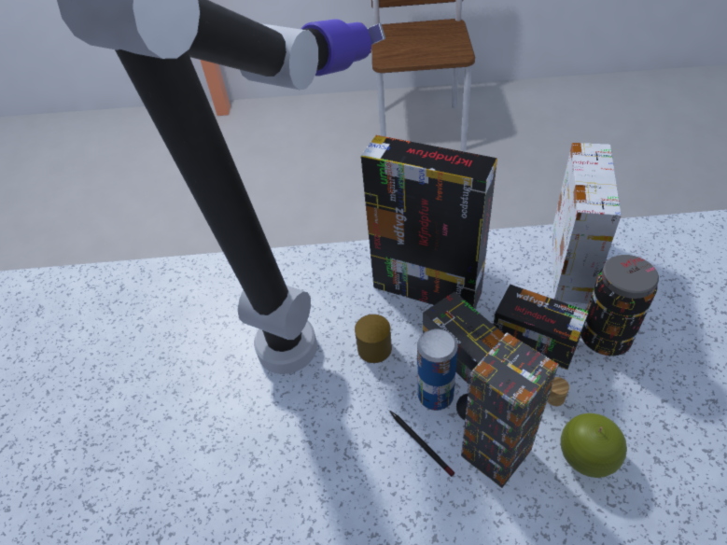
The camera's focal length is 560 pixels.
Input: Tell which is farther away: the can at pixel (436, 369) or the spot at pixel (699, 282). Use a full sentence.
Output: Between the can at pixel (436, 369) and the spot at pixel (699, 282), the more distant from the lens is the spot at pixel (699, 282).
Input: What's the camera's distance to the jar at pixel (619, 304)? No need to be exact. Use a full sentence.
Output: The distance from the camera to the jar at pixel (619, 304) is 772 mm.
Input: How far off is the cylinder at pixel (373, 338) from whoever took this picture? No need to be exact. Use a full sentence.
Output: The camera sees the cylinder at pixel (373, 338) at a depth of 852 mm.
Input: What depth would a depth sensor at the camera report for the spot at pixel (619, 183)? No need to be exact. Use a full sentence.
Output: The distance from the camera to the spot at pixel (619, 183) is 2461 mm.
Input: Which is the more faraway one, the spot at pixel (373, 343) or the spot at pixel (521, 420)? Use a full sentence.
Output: Of the spot at pixel (373, 343) and the spot at pixel (521, 420), the more distant from the viewpoint is the spot at pixel (373, 343).
